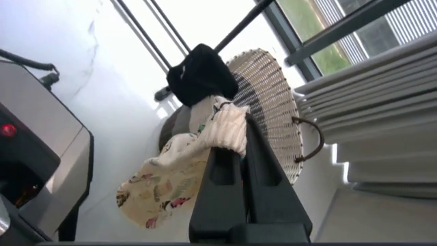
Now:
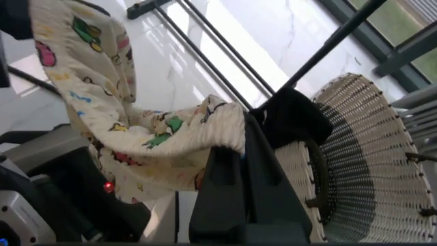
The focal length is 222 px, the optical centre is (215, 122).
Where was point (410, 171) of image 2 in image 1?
[292, 131]
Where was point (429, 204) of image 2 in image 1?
[300, 154]
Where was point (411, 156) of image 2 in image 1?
[294, 119]
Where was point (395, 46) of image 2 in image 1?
[302, 42]
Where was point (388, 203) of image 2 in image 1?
[277, 157]
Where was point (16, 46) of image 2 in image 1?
out of view
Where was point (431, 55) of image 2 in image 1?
[324, 53]
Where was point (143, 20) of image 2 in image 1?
out of view
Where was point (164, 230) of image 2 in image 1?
[76, 176]
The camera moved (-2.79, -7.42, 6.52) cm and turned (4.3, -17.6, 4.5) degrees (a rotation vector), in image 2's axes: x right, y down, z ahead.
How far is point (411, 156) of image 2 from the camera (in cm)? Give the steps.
Same point in image 1: (294, 119)
Lens distortion: small
Without the rotation = (294, 119) rotated by (-4.3, 17.6, -4.5) degrees = (384, 126)
Shift in y = 126 - 156 = -30 px
Pixels from centre = 126 - 122 = 4 px
Depth = (focal length × move down - pixels from centre × move ahead) / shift = (222 × (-7.42) - 4 × 6.52) / (-30) = (-1647.24 - 26.08) / (-30) = -1673.32 / (-30) = 55.8 cm
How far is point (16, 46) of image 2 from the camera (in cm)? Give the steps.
Same point in image 1: out of view, so can't triangulate
Estimated depth ≈ 81.7 cm
